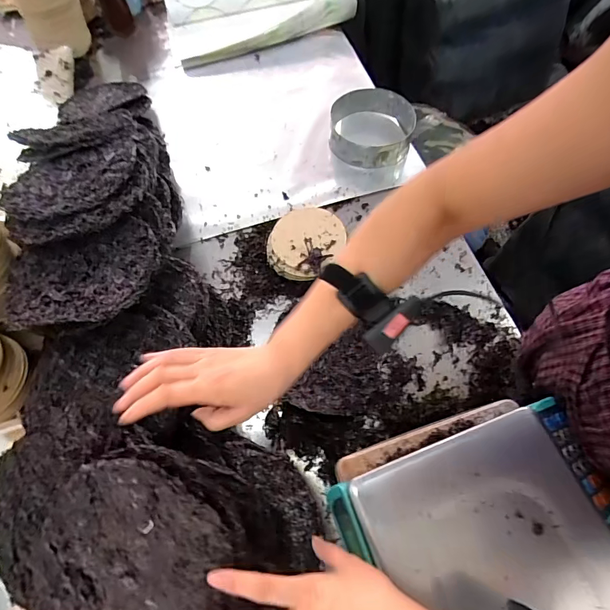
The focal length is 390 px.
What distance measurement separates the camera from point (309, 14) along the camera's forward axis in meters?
1.032

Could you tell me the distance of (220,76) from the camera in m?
1.043

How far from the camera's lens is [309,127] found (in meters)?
0.974

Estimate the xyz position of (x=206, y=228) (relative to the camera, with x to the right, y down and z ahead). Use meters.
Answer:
(-0.200, -0.156, 0.800)

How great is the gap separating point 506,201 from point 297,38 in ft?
3.230

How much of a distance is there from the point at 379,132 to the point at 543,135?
0.737 meters

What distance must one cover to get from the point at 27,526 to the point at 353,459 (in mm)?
381

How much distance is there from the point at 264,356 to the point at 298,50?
39.78 inches

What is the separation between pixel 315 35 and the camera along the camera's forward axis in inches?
41.80

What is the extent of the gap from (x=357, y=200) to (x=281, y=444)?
49.5cm

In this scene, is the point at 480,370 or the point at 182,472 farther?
the point at 480,370

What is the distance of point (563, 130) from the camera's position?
0.284 meters

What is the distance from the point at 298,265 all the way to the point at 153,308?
10.93 inches

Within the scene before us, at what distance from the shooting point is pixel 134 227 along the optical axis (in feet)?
1.793

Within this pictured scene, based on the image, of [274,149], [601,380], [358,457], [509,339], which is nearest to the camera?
[601,380]

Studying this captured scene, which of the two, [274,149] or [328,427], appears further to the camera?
[274,149]

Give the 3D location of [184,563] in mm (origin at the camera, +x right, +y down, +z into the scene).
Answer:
(-107, 229, 347)

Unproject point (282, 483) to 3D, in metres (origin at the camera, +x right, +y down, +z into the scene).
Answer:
(-0.028, 0.224, 0.492)

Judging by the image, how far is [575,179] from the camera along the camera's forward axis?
290 mm

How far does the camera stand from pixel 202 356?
39.4 centimetres

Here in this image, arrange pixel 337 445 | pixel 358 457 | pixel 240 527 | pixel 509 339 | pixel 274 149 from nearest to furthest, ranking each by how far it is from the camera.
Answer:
pixel 240 527 → pixel 358 457 → pixel 337 445 → pixel 509 339 → pixel 274 149

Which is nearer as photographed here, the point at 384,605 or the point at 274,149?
the point at 384,605

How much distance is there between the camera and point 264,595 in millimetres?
319
